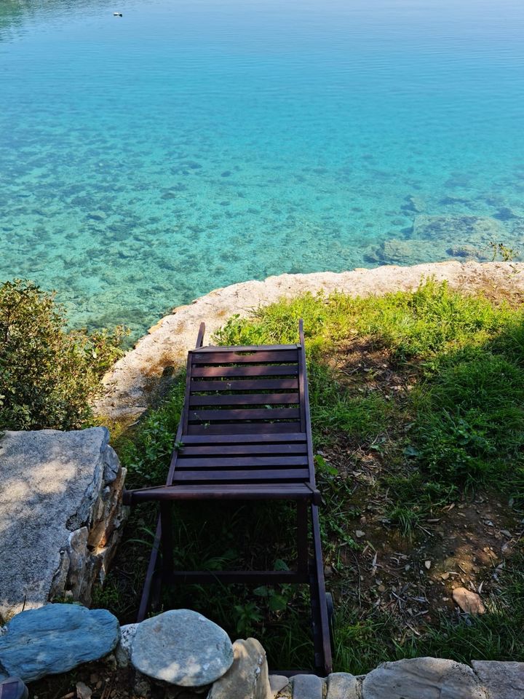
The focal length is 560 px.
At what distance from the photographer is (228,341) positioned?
16.8 ft

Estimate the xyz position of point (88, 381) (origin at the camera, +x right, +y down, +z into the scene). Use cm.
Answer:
(-154, 29, 497)

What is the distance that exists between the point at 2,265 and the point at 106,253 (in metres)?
1.59

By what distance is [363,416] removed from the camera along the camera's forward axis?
434 centimetres

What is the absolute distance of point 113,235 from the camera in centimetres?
970

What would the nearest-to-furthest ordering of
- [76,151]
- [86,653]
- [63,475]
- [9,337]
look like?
1. [86,653]
2. [63,475]
3. [9,337]
4. [76,151]

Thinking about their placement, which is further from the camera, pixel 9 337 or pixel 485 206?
pixel 485 206

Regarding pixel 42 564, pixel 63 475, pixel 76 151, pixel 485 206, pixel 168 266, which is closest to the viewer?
pixel 42 564

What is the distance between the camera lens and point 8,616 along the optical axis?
248 centimetres

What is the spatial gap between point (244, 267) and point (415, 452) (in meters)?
5.47

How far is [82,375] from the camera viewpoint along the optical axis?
5023mm

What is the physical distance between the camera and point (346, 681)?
7.87 ft

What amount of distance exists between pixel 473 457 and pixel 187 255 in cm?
636

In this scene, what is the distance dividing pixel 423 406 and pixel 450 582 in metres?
1.48

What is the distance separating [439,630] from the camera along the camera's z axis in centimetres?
296

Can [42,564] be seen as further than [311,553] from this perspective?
No

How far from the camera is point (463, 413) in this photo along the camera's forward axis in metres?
4.25

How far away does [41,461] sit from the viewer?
3.28 meters

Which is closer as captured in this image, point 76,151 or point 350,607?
point 350,607

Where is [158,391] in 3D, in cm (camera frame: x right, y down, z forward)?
(-93, 37, 499)

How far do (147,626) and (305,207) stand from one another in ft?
30.2

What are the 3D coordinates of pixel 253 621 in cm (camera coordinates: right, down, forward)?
(-5, 148, 304)

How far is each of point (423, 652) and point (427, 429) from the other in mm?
1665
